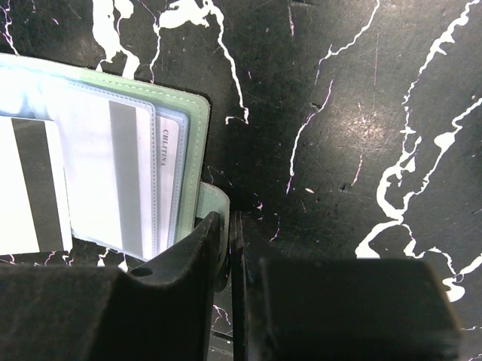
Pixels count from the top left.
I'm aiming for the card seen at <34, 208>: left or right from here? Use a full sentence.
For alignment with the card seen at <34, 208>, the direction of travel is left.

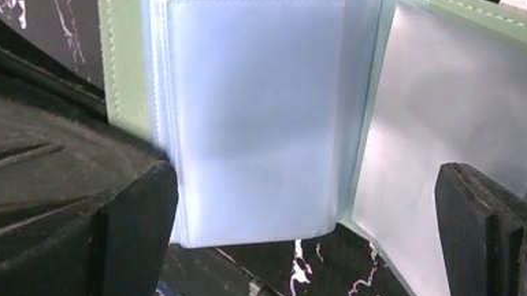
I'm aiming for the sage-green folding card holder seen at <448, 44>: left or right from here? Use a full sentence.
For alignment with the sage-green folding card holder seen at <448, 44>, the direction of travel is right.

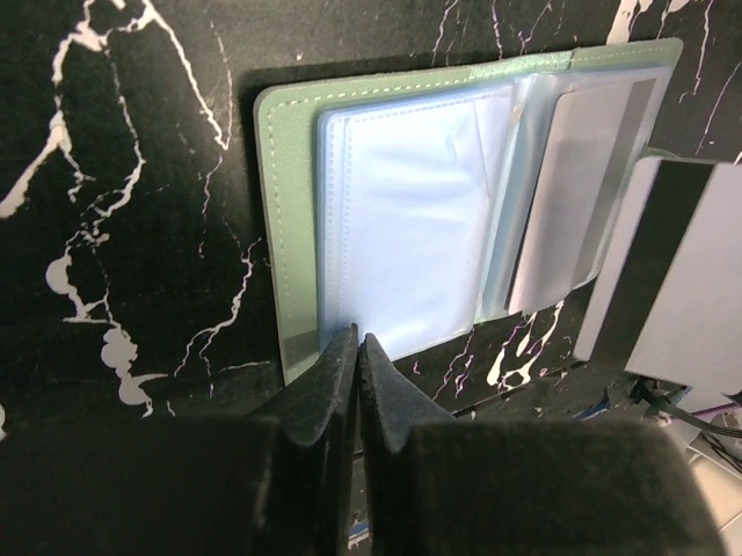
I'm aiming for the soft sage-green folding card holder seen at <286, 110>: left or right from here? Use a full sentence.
For alignment with the soft sage-green folding card holder seen at <286, 110>, the direction of travel is left.

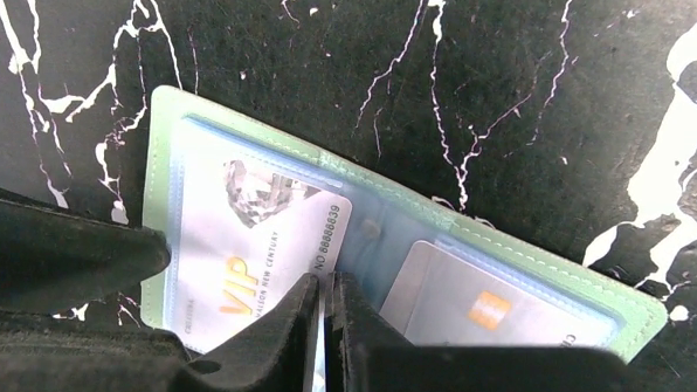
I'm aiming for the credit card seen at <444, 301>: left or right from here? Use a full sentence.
For alignment with the credit card seen at <444, 301>, the direction of travel is right.

